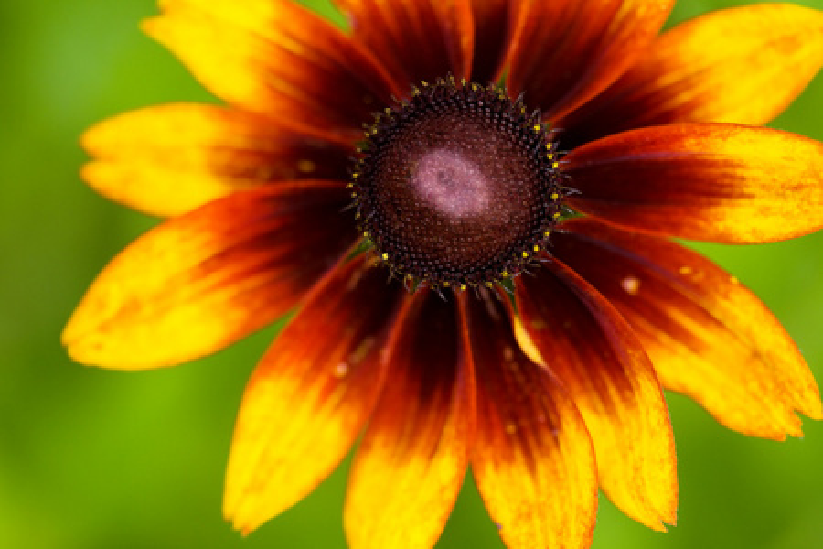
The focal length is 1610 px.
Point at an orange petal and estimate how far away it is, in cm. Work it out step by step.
Position in the image: (209, 277)
Opposite edges: (70, 350), (344, 204)
Size in the image = √((344 - 70)² + (350 - 204)²) = 310 px
True size ≈ 2.7 cm
Distance from the camera = focal length × true size / size in the image = 1610 × 2.7 / 310 = 14.0 cm
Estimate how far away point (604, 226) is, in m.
0.144
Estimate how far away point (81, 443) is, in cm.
17.8
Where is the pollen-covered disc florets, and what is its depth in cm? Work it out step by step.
Position in the image: (458, 185)
Opposite edges: (357, 213), (556, 158)
Size in the image = √((556 - 357)² + (213 - 158)²) = 206 px
True size ≈ 1.8 cm
Distance from the camera = focal length × true size / size in the image = 1610 × 1.8 / 206 = 14.1 cm
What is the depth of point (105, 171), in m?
0.142
